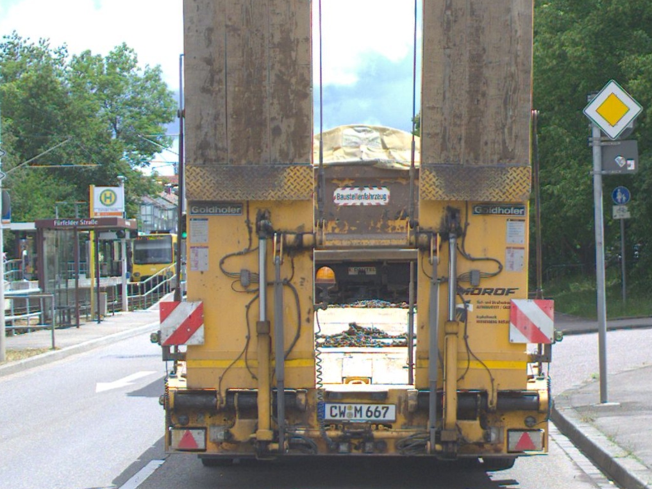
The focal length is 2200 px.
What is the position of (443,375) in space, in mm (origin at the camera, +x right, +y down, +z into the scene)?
(743, 823, 13926)

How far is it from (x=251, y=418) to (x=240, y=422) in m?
0.10

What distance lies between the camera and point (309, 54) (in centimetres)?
1370

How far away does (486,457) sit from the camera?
46.1 ft

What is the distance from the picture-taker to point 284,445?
1381 cm

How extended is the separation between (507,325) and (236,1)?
8.70 ft

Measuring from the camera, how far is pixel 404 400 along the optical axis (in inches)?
554

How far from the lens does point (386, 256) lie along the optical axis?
81.3ft

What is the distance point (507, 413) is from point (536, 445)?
0.35m

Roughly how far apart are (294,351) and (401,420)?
92 cm

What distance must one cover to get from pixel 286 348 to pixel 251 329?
259 mm

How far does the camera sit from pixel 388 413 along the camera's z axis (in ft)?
46.3

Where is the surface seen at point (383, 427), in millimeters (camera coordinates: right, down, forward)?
(372, 1177, 14228)

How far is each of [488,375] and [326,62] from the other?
7.27 ft

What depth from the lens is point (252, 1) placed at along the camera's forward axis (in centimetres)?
1372

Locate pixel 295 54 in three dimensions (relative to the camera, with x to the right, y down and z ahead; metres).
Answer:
(-0.19, -1.18, 13.75)

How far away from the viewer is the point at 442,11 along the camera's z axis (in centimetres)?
1382

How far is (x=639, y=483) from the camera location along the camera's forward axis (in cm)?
1486
